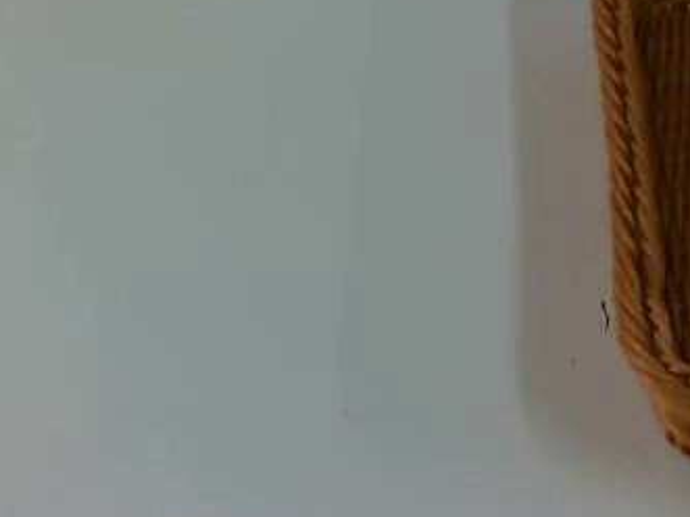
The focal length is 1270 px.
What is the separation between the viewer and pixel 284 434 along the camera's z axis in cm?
46.6

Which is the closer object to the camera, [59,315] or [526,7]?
[59,315]

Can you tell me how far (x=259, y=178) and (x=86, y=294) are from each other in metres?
0.093

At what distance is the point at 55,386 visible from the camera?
479 millimetres

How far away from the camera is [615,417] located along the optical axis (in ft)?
1.545

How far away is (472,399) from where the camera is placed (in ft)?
1.563

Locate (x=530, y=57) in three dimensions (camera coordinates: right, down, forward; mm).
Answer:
(86, -93, 601)

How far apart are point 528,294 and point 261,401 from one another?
115 mm

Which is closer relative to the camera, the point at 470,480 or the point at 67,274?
the point at 470,480

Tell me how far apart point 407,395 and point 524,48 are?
0.205m

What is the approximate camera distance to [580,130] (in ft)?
1.868

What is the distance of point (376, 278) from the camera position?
51.4 centimetres

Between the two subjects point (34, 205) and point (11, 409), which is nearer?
point (11, 409)

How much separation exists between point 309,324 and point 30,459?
118mm

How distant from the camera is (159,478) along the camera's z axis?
454 millimetres

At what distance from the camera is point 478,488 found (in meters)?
0.452

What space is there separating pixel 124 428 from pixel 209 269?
0.264 ft

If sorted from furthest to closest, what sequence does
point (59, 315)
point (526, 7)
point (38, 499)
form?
point (526, 7)
point (59, 315)
point (38, 499)

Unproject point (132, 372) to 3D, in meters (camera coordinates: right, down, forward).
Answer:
(-0.081, 0.043, 0.484)

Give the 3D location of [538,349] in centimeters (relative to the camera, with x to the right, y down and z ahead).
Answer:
(7.3, 3.4, 49.1)

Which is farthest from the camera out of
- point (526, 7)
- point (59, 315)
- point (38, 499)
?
point (526, 7)

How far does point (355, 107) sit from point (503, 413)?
0.174 meters

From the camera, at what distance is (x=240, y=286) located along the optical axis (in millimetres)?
511
